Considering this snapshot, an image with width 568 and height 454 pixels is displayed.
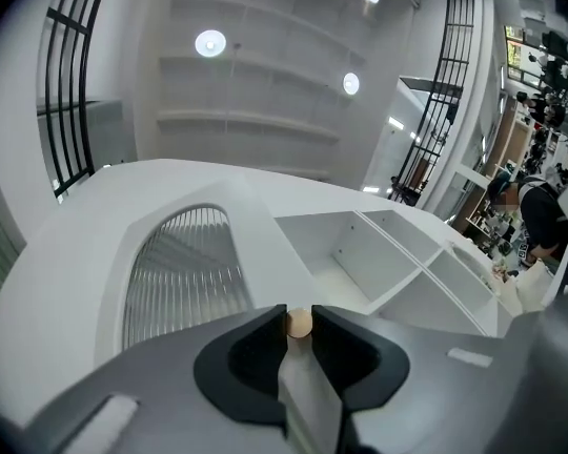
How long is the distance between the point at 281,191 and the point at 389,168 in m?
5.710

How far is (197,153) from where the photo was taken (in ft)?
11.532

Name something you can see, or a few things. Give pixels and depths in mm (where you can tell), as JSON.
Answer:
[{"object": "arched slatted panel", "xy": [185, 271]}, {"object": "small tan knob", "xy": [298, 325], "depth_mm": 103}]

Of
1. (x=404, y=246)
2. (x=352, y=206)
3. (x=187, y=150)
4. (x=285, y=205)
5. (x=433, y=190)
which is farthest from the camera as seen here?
(x=187, y=150)

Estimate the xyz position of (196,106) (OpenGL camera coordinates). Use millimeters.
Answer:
(-2012, 2713, -2897)

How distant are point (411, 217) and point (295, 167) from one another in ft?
12.577

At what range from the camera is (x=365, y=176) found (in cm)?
456.6

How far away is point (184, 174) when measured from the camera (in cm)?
117.8

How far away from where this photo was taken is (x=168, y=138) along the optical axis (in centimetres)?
304.7

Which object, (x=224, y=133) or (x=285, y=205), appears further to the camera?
(x=224, y=133)

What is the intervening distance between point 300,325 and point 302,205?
989 millimetres

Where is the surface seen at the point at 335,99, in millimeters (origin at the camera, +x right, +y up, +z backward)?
(1387, 3681, -3721)

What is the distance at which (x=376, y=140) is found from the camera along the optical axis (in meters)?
3.984

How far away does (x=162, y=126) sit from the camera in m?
2.850

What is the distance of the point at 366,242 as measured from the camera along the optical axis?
521 millimetres

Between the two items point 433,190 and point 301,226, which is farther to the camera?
point 433,190

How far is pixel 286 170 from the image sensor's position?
4.651 metres

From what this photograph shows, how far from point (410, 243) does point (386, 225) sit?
14.8 cm
